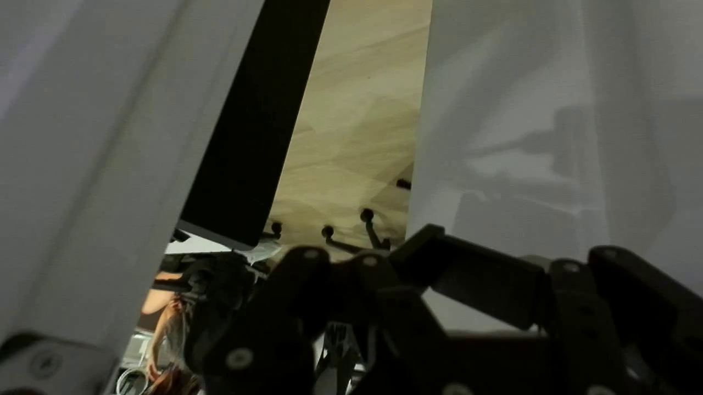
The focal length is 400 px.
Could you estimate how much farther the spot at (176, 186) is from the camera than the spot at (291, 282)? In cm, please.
Roughly 6.7 cm

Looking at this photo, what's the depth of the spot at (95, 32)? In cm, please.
Roughly 14.7 cm

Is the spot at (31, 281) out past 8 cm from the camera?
Yes

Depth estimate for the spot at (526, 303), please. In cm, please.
Roughly 10.6 cm

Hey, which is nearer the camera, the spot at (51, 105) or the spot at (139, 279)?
The spot at (51, 105)

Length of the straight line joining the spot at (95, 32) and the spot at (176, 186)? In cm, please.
Roughly 6.6 cm

